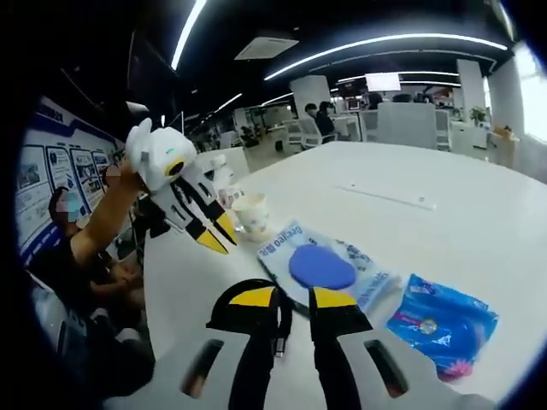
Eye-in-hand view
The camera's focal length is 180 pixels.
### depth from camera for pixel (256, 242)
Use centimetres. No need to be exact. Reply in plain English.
I'd say 37 centimeters.

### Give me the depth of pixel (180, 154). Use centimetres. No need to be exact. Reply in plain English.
Maybe 16 centimeters.

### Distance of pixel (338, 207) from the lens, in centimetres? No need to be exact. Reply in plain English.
Roughly 46 centimeters from the viewpoint.

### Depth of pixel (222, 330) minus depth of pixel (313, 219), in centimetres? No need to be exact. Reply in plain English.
-37 centimeters.

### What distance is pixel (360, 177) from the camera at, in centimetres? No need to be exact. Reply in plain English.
Approximately 63 centimeters.

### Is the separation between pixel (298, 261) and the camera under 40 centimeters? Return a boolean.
True

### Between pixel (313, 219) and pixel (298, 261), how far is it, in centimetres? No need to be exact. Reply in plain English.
It comes to 15 centimeters.

